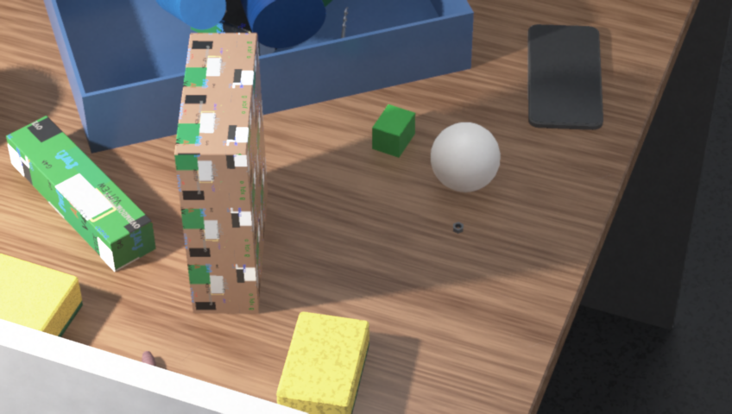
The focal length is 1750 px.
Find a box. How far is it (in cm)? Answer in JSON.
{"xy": [81, 193], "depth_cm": 163.1}
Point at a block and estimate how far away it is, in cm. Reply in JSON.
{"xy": [393, 130], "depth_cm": 170.1}
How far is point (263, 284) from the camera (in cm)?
160.3
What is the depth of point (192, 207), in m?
1.479
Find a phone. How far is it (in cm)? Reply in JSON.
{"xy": [564, 77], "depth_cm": 178.7}
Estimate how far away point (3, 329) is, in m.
1.234
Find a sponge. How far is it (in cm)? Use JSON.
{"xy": [324, 364], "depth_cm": 149.5}
